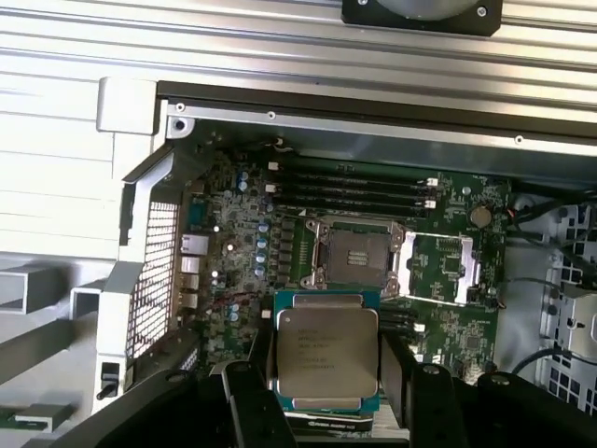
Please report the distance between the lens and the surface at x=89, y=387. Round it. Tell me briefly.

The distance from the camera to the surface at x=89, y=387 is 37 cm.

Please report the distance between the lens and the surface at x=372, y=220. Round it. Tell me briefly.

The distance from the camera to the surface at x=372, y=220 is 35 cm.

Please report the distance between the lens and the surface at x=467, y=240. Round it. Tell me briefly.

The distance from the camera to the surface at x=467, y=240 is 32 cm.

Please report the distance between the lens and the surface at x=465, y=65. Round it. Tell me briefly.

The distance from the camera to the surface at x=465, y=65 is 37 cm.

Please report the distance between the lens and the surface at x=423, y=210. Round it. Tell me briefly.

The distance from the camera to the surface at x=423, y=210 is 35 cm.

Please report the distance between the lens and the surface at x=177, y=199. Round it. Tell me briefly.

The distance from the camera to the surface at x=177, y=199 is 31 cm.

